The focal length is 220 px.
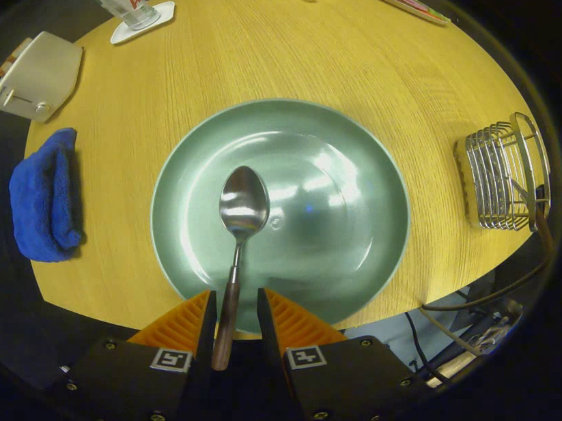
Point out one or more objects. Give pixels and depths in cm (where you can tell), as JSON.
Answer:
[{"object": "pale green plate", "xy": [341, 156], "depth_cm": 16.9}, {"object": "white coaster", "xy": [163, 14]}, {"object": "wooden table", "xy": [274, 48], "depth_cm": 18.7}, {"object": "metal spoon", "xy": [242, 214], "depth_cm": 17.0}, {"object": "wire cutlery holder", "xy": [501, 179]}, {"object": "cream toaster", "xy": [38, 77]}]

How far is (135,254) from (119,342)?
0.526 ft

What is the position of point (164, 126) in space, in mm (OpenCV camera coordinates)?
(-115, -99, 189)

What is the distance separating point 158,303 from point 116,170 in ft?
0.57

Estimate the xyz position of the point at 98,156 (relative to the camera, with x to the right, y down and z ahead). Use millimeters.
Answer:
(-211, -74, 192)

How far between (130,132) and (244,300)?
230 mm

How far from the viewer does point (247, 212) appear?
17.0cm

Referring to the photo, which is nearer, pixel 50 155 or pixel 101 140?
pixel 50 155

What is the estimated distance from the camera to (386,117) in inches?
7.20

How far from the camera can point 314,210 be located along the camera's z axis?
0.18 meters

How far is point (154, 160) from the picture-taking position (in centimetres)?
19.0

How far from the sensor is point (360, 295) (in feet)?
0.51

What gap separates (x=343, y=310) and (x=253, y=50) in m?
0.30

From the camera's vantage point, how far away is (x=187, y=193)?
0.584 feet

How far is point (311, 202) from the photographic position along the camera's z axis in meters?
0.18

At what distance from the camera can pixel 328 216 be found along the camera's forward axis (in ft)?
0.57

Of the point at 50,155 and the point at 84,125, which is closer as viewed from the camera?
the point at 50,155
